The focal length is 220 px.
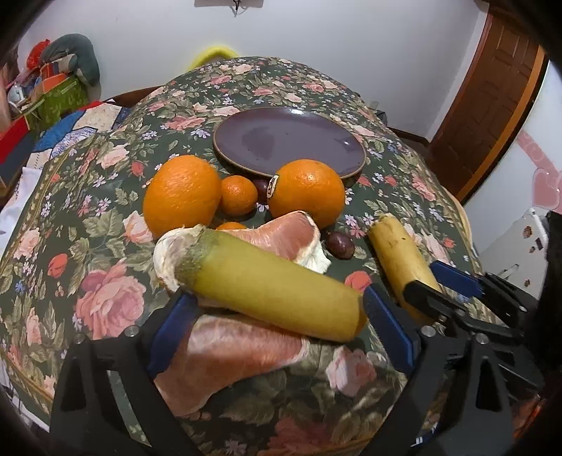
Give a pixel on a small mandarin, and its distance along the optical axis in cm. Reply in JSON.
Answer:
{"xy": [239, 195], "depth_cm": 17.6}

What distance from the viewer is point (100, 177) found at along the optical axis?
0.551ft

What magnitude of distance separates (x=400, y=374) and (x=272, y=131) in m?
0.312

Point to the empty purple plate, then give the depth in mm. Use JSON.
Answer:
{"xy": [288, 140], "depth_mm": 278}

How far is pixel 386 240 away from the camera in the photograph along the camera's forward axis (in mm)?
165

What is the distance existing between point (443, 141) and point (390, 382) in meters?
2.397

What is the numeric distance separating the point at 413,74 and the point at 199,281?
2110mm

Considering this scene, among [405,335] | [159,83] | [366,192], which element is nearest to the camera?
[405,335]

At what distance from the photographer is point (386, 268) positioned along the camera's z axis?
161 millimetres

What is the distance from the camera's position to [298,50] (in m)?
1.088

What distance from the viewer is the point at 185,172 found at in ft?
0.433

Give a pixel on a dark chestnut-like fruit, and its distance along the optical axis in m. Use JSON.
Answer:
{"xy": [339, 244], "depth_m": 0.171}

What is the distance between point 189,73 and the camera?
47.5cm

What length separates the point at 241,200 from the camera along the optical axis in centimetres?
17.7

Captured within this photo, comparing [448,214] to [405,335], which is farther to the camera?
[448,214]

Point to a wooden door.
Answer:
(492, 98)

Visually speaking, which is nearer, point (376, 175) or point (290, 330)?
point (290, 330)

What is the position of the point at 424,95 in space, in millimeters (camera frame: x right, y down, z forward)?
(1343, -1238, 1421)

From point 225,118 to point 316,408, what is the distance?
35.9 cm

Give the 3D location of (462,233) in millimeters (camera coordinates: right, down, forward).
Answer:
(291, 11, 258)

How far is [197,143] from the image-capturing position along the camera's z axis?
238 mm
